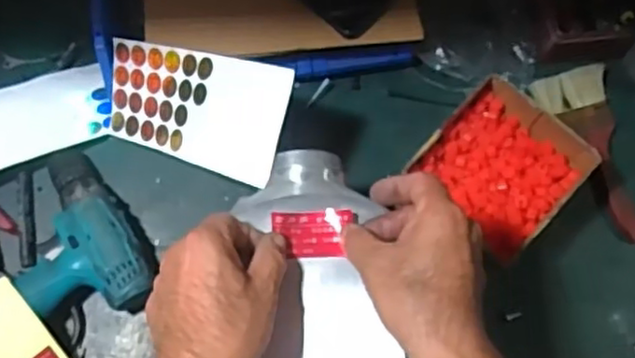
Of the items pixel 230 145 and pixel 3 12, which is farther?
pixel 3 12

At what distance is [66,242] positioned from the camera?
2.175 feet

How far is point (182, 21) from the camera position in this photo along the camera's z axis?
0.706 meters

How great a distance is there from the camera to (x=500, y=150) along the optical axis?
699mm

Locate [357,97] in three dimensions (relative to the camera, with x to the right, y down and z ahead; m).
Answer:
(0.045, -0.094, 0.774)

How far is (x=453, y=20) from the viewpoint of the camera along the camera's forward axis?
2.659 feet

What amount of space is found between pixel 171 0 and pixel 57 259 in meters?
0.289

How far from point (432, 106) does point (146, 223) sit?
1.135 feet

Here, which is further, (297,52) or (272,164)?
(297,52)

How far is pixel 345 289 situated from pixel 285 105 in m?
0.166

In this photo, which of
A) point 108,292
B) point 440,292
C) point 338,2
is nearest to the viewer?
point 440,292

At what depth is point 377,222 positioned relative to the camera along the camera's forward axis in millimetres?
510

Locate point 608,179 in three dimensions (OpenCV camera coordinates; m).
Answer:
(0.313, 0.000, 0.741)

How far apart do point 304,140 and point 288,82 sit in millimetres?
168

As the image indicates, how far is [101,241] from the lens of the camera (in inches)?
25.98

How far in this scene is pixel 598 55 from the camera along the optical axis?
0.787 metres

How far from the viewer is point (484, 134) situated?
2.304 feet

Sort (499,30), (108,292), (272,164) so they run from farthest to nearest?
(499,30) > (108,292) > (272,164)

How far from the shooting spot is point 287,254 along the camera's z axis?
20.20 inches

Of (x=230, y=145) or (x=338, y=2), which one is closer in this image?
(x=230, y=145)

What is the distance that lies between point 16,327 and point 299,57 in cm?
38.3

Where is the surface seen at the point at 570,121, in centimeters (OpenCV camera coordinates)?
(28.1, -6.5, 76.1)

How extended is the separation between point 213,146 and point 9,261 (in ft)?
0.836
